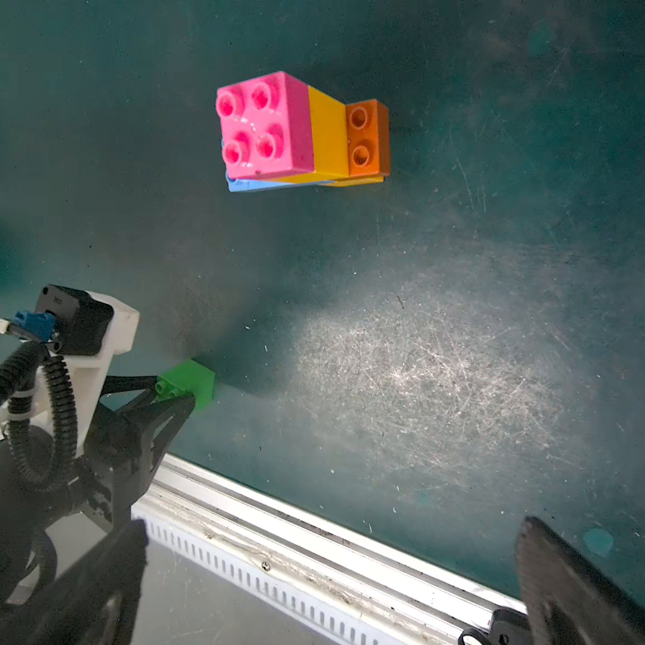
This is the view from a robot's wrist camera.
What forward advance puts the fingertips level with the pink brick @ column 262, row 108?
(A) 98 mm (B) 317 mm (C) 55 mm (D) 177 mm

(A)

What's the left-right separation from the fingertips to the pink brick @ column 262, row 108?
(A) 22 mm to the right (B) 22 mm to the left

(B)

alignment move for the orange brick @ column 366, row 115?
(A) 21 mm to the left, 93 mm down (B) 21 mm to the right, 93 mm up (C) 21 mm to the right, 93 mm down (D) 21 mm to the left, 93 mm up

(B)

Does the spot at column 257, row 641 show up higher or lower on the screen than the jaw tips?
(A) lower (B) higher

(A)

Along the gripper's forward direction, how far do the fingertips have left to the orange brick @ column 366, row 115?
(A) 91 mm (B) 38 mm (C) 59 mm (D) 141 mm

(D)

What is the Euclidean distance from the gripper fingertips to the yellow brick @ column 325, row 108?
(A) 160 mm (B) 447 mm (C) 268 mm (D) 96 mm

(A)

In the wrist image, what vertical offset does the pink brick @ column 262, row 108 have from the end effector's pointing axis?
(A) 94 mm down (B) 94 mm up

(B)

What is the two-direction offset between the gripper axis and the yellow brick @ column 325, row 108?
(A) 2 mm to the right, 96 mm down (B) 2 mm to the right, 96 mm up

(B)

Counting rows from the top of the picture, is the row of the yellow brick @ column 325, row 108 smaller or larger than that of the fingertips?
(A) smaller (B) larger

(A)

